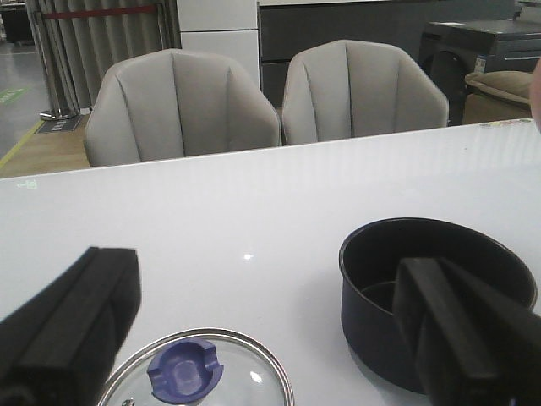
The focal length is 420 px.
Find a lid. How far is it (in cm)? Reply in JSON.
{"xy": [204, 367], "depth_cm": 34.6}
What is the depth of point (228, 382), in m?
0.39
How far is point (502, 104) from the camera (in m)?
1.69
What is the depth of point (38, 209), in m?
0.69
